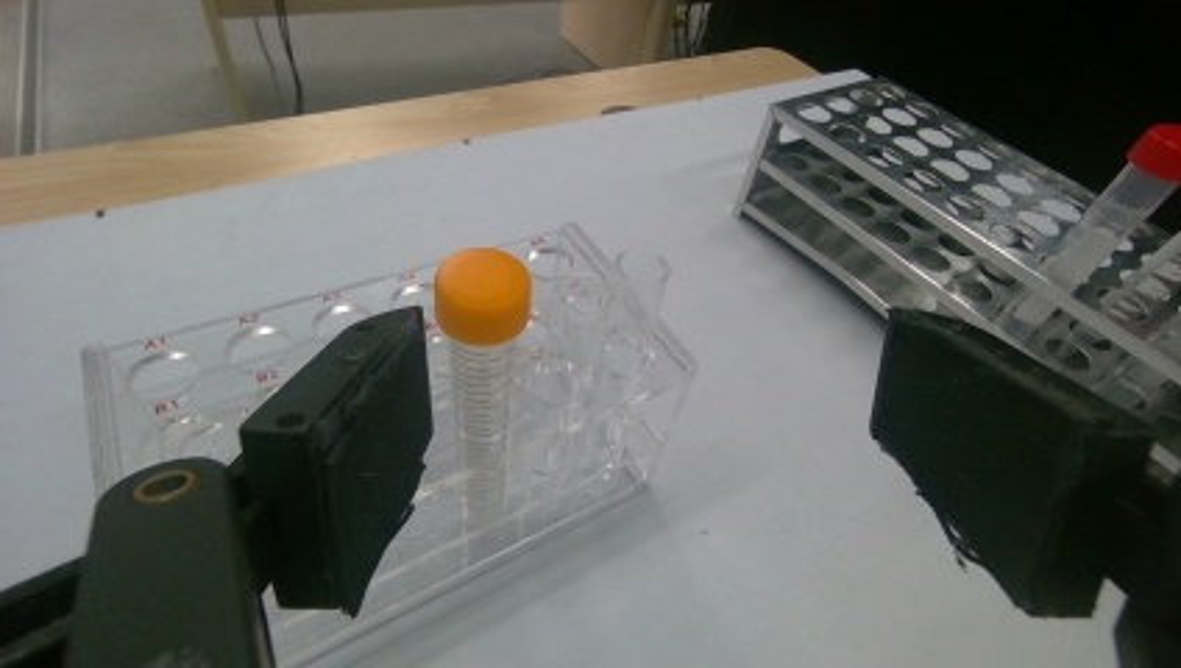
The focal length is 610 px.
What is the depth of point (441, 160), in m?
0.373
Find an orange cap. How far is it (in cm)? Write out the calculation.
Pixel: (480, 276)
Endpoints: (435, 296), (530, 296)
Apparent span = 530 - 435 = 95 px
Actual span ≈ 2.0 cm
Distance from the camera = focal length × actual span / apparent span = 610 × 2.0 / 95 = 12.8 cm
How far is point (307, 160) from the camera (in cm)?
38.9
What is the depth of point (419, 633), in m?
0.192
